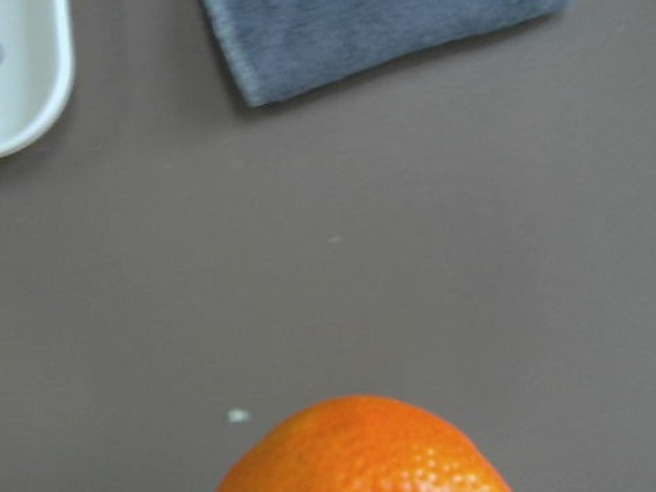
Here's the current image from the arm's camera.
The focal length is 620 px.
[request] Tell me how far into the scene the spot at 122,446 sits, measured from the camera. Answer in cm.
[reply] It's 21.7 cm away.
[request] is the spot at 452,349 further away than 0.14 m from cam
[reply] yes
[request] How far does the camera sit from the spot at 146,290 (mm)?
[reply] It's 220 mm away.
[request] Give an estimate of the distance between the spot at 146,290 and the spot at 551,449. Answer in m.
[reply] roughly 0.149 m
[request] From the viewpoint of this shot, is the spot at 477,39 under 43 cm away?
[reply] yes
